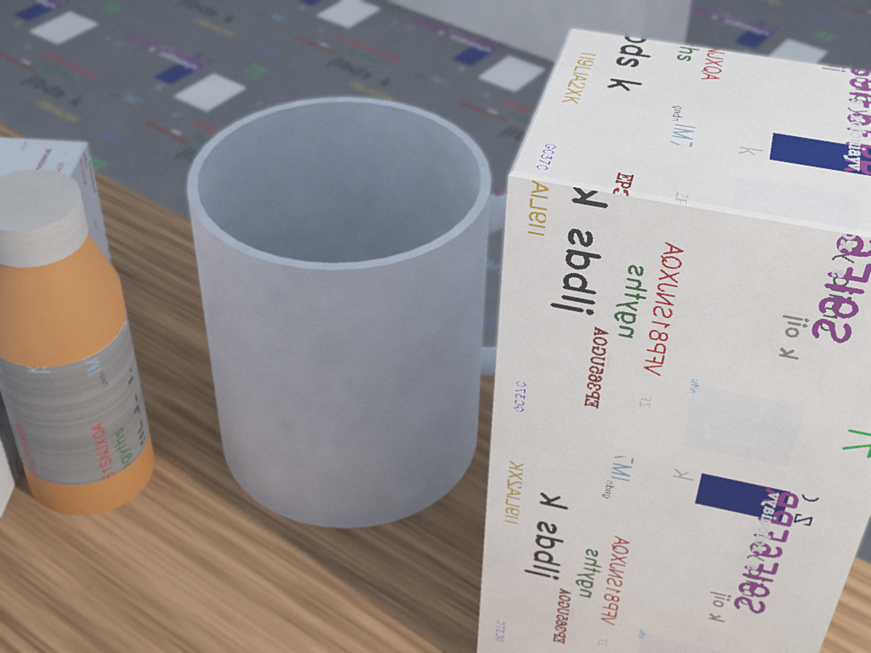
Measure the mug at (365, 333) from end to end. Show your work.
Physical size ≈ 14.0 cm
Edge pixels: (333, 97), (392, 521)
Size in the image = √((392 − 333)² + (521 − 97)²) = 428 px
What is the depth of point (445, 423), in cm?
40.1
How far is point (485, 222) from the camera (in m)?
0.371
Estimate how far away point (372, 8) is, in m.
2.119
